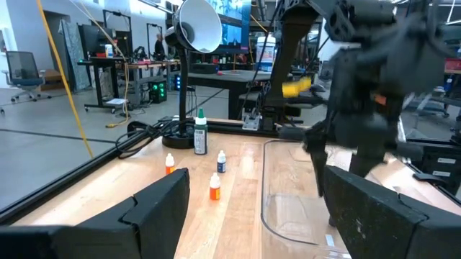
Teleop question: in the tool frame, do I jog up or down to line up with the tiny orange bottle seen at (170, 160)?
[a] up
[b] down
[b]
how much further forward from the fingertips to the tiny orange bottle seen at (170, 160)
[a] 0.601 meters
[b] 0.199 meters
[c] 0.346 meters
[c]
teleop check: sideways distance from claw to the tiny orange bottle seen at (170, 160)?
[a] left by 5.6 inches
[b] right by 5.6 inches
[a]
